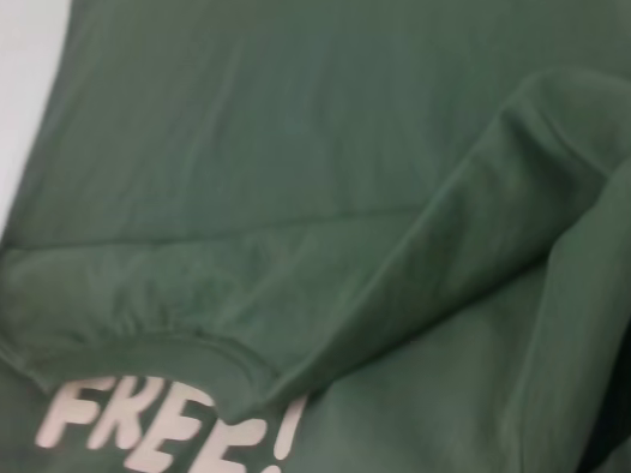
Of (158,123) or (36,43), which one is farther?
(36,43)

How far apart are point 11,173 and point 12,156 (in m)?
0.02

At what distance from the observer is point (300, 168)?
0.39 metres

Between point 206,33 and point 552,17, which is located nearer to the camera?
point 552,17

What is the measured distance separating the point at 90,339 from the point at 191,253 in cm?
8.8

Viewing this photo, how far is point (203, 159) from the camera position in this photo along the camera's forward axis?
1.469ft

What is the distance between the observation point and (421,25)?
36.0cm

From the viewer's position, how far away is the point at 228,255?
391mm

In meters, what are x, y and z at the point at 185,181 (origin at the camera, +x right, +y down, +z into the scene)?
(-0.080, -0.034, 0.452)

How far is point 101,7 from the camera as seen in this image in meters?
0.62

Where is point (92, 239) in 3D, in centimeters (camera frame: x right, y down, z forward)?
(-15.0, 0.2, 49.8)

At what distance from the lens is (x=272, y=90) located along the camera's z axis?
42.5 centimetres

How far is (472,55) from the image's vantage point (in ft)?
1.09

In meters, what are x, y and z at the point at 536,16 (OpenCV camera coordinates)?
(0.096, -0.095, 0.316)

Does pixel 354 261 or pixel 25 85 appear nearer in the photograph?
pixel 354 261

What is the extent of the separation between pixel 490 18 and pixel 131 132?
28.1 cm

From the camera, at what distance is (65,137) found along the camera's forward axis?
586 millimetres

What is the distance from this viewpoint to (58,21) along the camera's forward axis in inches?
26.84

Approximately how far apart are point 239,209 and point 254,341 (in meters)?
0.09

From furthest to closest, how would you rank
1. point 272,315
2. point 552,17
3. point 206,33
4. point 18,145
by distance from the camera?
point 18,145, point 206,33, point 272,315, point 552,17

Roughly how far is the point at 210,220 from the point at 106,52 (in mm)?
240

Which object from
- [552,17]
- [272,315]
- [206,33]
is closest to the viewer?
[552,17]

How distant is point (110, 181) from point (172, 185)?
0.07 m
